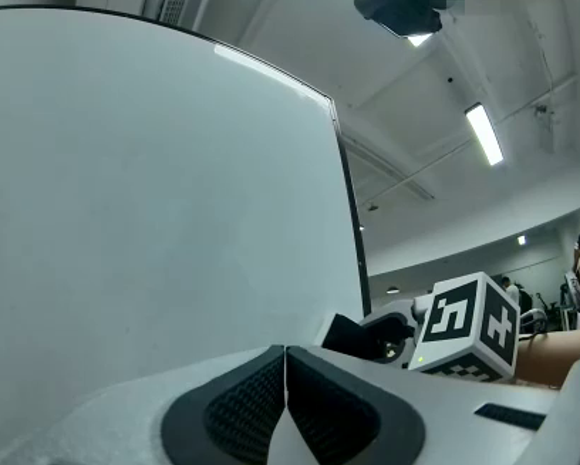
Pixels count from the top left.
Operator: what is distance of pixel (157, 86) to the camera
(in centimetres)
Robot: around 26.9 centimetres
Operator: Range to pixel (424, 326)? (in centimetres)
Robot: around 17.0 centimetres
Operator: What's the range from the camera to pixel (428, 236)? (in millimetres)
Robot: around 3791 millimetres
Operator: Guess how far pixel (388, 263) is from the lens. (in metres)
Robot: around 4.157 metres
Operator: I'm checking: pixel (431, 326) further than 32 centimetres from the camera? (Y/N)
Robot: N
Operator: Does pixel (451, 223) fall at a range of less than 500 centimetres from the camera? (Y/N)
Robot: Y
